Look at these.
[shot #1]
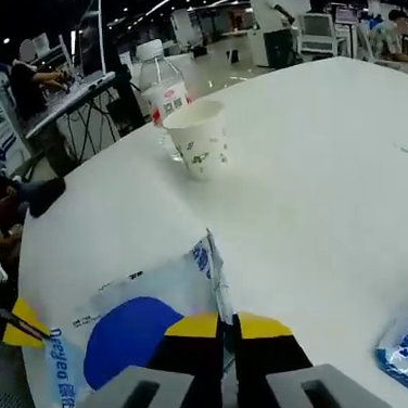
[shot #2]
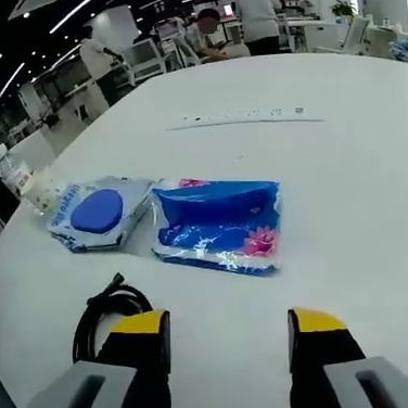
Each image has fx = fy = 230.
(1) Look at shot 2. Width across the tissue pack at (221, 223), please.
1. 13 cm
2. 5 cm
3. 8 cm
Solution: 3. 8 cm
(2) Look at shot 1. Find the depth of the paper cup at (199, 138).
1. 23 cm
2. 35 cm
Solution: 1. 23 cm
